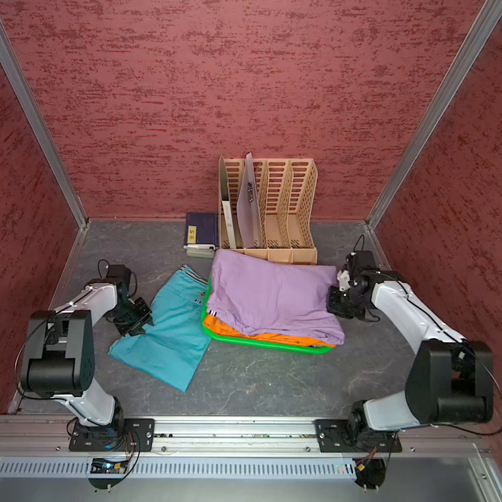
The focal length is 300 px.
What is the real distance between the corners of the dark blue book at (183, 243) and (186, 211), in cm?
15.4
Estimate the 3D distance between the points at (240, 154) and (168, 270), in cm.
47.3
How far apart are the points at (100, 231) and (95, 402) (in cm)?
75.4
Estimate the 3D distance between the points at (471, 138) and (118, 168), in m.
1.06
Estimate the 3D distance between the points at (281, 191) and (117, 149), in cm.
60.7
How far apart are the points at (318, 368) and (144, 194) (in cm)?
85.0
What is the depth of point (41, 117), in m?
0.92
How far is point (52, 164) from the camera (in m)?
1.03
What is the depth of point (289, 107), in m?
0.91
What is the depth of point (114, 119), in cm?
93.9
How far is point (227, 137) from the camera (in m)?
0.98
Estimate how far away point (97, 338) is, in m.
0.93
